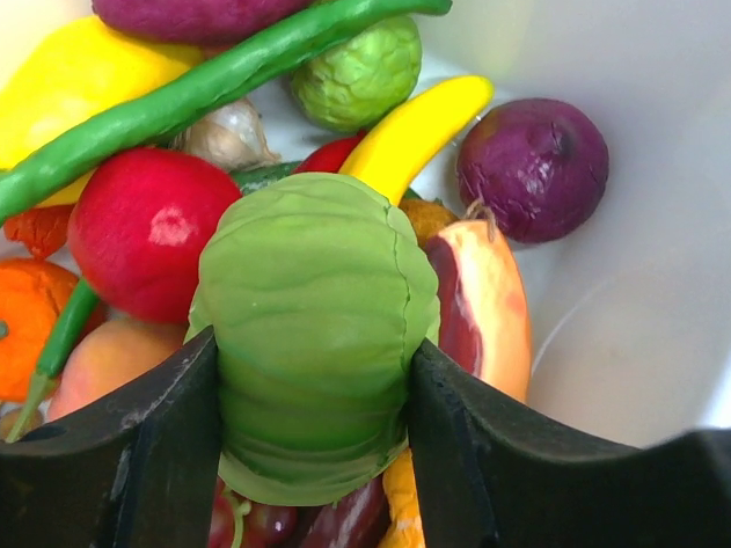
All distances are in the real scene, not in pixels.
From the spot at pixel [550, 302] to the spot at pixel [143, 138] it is 20 cm.
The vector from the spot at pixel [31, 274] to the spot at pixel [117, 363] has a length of 7 cm.
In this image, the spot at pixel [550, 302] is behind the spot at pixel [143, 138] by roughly 7 cm.
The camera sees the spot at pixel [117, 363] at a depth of 20 cm.
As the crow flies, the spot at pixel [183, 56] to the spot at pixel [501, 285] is 17 cm.
